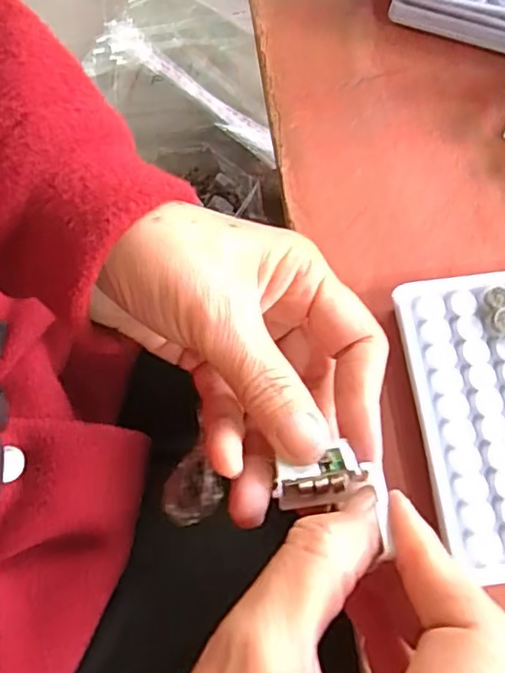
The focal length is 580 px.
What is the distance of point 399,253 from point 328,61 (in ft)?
0.407

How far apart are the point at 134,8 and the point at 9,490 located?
2.256ft

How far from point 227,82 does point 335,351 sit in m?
0.596

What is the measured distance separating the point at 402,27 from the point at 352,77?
4.5cm

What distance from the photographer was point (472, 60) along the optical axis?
0.326 meters

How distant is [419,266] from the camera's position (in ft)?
1.002

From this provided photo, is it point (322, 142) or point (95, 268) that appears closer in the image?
point (95, 268)

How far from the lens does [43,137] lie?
195mm

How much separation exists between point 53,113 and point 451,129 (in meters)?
0.226

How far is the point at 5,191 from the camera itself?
0.647 ft

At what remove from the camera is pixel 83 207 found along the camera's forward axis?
19.4 cm

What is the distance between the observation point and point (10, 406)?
35.4 centimetres

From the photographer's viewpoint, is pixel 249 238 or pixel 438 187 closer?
pixel 249 238

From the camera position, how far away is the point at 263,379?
19.5 cm

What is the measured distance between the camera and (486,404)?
0.915 ft

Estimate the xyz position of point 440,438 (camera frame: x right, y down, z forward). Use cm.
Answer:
(8.6, 4.4, 28.0)

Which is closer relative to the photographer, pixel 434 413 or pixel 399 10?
pixel 434 413

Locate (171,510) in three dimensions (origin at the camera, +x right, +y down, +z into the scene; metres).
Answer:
(-0.030, 0.063, 0.232)

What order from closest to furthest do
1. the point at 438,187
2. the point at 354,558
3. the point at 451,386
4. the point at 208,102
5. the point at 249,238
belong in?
the point at 354,558 → the point at 249,238 → the point at 451,386 → the point at 438,187 → the point at 208,102

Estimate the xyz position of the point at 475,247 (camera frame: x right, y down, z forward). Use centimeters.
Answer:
(11.9, -4.9, 30.8)

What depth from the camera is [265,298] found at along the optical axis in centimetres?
20.9

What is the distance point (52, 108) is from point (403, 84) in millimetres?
213

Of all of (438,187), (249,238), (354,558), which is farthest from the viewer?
(438,187)
